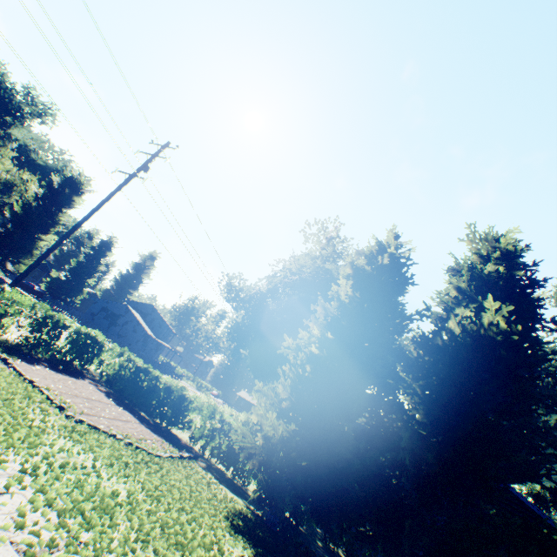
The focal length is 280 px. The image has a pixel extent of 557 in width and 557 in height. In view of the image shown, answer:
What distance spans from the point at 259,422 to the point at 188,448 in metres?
5.06

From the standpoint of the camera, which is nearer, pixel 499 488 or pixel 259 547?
pixel 259 547

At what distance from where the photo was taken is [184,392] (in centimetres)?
1298

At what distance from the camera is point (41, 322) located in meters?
11.5

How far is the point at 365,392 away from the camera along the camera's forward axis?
34.8ft

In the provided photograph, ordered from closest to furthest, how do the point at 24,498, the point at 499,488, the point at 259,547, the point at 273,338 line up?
1. the point at 24,498
2. the point at 259,547
3. the point at 499,488
4. the point at 273,338

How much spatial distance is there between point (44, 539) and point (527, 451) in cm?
1140

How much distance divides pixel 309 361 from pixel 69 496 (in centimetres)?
695

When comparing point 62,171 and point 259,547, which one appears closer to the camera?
point 259,547

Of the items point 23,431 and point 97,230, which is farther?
point 97,230

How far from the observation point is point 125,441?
321 inches

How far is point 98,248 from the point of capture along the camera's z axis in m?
51.8

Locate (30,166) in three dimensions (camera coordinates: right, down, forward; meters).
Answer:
(-54.98, -24.83, 61.84)

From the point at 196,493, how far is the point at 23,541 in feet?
16.9

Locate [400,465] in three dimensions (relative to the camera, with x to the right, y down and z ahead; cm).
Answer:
(350, 534, 796)

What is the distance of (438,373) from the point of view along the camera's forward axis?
29.2 ft

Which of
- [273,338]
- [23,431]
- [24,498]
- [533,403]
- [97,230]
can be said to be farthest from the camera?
[97,230]

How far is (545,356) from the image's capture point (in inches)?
345

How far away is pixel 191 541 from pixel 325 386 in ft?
17.3

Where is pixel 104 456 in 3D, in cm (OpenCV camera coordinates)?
(-408, 416, 652)

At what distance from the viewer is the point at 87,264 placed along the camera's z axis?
5034 centimetres

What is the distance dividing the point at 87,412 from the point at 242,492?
20.2 feet

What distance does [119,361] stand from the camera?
50.1 ft
